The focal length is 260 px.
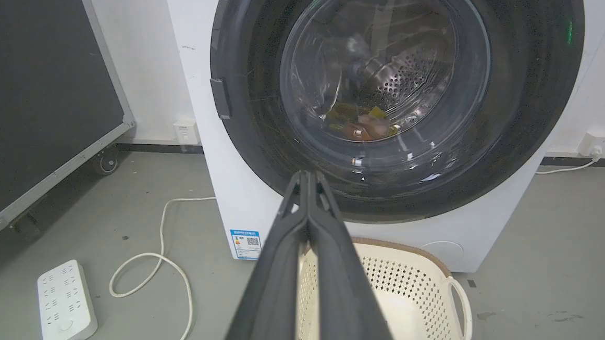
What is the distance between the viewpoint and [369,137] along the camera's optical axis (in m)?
0.467

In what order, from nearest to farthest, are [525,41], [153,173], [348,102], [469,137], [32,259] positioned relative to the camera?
[525,41] → [469,137] → [348,102] → [32,259] → [153,173]

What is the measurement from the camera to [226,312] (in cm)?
59.1

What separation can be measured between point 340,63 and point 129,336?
2.323ft

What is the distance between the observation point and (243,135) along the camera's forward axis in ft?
1.380

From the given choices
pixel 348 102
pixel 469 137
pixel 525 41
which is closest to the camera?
pixel 525 41

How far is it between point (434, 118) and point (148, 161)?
3.849ft

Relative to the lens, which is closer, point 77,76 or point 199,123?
point 199,123

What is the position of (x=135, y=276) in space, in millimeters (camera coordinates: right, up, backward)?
(-439, -281, -681)

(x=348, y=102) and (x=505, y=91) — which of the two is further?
(x=348, y=102)

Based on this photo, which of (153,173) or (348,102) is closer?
(348,102)

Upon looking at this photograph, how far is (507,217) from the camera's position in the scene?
0.496 m

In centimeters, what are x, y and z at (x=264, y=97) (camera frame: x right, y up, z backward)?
(-6.0, 11.4, -40.3)

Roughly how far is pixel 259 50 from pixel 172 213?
708 mm

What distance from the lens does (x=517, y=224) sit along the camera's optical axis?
2.499 ft

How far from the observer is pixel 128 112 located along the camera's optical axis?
3.555 ft

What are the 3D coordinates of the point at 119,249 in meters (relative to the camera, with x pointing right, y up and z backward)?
(-0.536, -0.232, -0.759)

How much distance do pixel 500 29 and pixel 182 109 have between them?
1.071 m

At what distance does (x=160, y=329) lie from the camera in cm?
57.0

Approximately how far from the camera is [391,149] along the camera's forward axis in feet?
1.526

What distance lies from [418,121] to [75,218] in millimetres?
1104

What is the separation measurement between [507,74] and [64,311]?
3.183 ft

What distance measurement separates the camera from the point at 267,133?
1.376 ft
